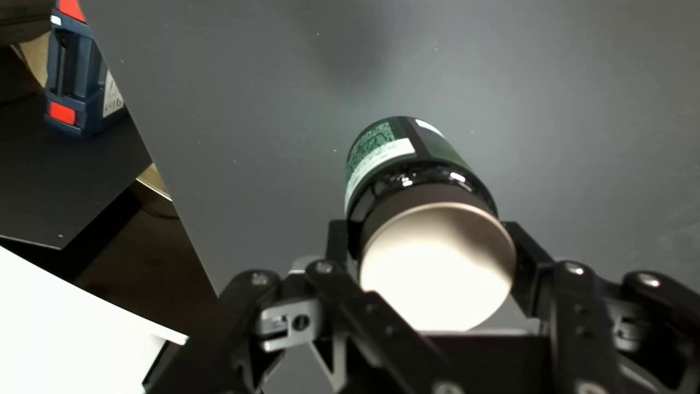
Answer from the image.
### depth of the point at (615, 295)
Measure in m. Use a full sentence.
Along the camera's viewing axis, the point at (615, 295) is 0.118 metres out.

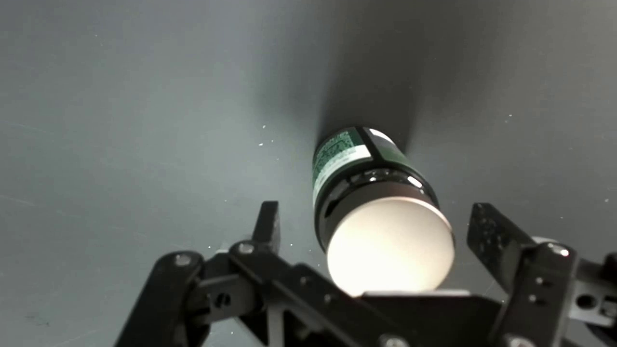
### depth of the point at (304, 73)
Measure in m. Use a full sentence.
Along the camera's viewing axis, the point at (304, 73) is 0.239 metres out.

